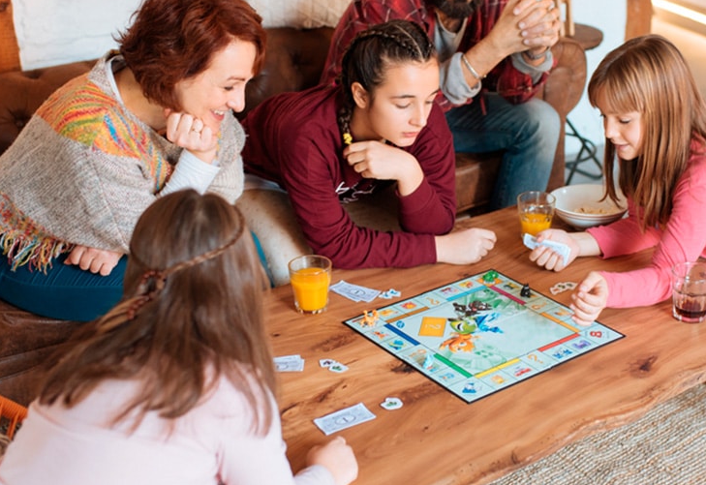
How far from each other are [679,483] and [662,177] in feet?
2.30

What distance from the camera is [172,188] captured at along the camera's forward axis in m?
2.19

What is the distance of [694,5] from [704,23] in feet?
0.58

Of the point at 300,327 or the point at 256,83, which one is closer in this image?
the point at 300,327

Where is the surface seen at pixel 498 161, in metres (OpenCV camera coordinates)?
(0.47, -0.27, 3.06)

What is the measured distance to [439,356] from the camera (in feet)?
5.86

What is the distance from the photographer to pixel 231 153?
234cm

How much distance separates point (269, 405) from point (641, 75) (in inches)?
46.4

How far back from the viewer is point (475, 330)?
1.87 m

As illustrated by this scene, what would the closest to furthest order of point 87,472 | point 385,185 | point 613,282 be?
point 87,472
point 613,282
point 385,185

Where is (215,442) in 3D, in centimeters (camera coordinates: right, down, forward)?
(-18, 27, 125)

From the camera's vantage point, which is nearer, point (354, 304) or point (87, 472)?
point (87, 472)

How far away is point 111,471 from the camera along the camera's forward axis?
121cm

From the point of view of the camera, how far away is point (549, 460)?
2.23 m

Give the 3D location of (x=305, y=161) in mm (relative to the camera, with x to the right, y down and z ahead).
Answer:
(-112, -193, 2249)

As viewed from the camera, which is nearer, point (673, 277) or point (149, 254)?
point (149, 254)

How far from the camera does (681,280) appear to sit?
189 cm

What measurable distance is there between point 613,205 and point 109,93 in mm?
1272

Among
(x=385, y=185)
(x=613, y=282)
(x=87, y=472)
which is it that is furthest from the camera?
(x=385, y=185)

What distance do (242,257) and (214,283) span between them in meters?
0.05

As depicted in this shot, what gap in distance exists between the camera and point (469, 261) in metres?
2.18

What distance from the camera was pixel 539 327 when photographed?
1880mm

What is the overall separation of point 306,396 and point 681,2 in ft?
18.5
